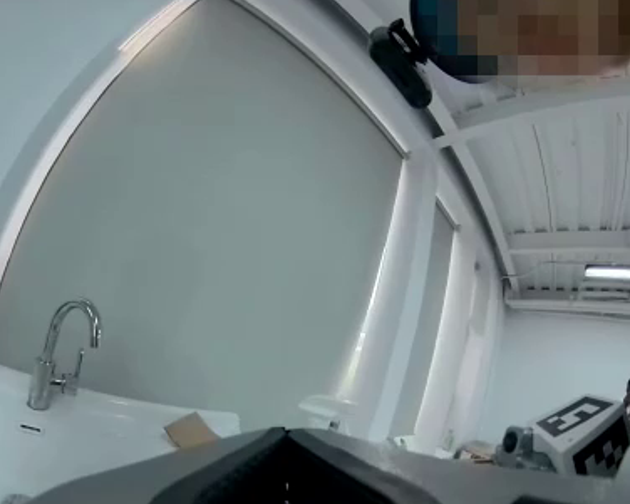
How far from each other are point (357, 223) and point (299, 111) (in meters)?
0.650

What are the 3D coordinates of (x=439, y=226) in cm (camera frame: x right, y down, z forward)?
(112.6, -25.2, 224.5)

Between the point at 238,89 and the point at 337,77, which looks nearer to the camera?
the point at 238,89

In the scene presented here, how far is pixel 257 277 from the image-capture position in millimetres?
955

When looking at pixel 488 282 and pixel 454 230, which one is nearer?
pixel 454 230

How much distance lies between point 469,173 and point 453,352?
1.534 meters

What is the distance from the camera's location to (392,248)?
158.8 cm

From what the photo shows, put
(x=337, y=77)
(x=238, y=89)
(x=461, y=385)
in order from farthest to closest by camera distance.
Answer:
(x=461, y=385), (x=337, y=77), (x=238, y=89)

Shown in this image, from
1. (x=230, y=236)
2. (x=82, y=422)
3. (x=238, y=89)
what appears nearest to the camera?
(x=82, y=422)

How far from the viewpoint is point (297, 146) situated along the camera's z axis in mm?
1178

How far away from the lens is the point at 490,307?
2781mm

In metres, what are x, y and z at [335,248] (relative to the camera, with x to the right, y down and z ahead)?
(0.104, -0.018, 1.280)

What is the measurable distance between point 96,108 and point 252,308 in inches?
35.66

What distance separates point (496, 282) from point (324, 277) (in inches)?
121.59

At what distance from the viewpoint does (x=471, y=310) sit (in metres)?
2.798

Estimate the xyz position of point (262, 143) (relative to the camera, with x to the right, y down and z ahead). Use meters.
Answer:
(-0.212, -0.465, 1.046)

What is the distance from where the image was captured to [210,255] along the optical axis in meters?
0.838

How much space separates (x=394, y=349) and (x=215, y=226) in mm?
1082

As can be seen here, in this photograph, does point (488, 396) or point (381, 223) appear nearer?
point (381, 223)

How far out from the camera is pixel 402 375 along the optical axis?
52.09 inches

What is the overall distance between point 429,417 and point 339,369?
1.260 m

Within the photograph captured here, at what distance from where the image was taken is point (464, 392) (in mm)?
2356

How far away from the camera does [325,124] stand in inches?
52.66
